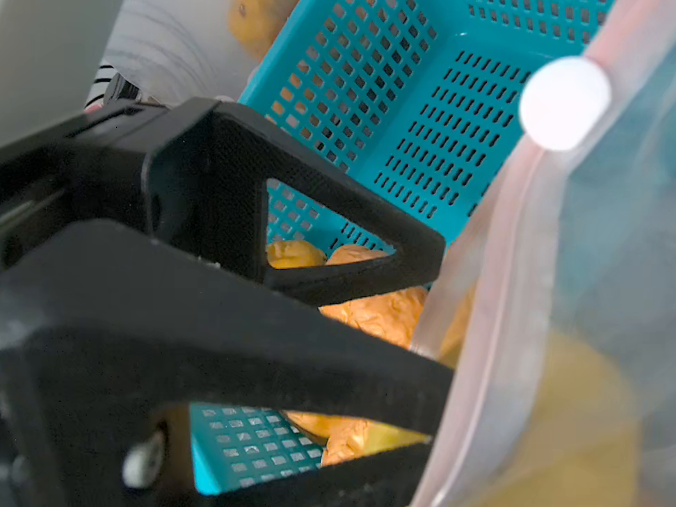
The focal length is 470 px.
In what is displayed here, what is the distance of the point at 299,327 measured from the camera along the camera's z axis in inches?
2.59

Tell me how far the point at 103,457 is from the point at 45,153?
0.189 ft

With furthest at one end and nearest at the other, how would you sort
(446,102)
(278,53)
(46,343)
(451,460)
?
(446,102) > (278,53) > (451,460) > (46,343)

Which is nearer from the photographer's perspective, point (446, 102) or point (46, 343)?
point (46, 343)

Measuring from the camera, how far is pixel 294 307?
6.8 cm

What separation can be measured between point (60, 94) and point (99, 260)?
0.054 m

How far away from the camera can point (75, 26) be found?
0.306 ft

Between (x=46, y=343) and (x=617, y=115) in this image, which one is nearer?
(x=46, y=343)

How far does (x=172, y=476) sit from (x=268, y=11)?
0.347 metres

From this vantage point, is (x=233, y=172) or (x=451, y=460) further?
(x=233, y=172)

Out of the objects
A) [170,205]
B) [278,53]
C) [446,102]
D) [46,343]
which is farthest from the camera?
[446,102]

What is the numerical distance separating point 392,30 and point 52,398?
0.357m

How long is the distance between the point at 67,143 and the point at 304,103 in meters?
0.271

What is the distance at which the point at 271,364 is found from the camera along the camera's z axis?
62 millimetres

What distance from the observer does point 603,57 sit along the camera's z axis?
0.081 metres

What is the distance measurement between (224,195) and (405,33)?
0.887ft

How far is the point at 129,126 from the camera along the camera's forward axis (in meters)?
0.107

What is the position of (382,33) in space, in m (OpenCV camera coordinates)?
(0.034, -0.147, 0.355)

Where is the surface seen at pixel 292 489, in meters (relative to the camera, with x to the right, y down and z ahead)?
(-0.008, 0.040, 0.081)

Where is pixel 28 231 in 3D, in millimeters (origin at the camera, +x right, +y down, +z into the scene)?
(-50, -3, 79)

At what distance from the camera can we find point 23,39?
0.082 metres

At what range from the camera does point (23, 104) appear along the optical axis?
0.088m

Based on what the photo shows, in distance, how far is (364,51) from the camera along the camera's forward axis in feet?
1.162
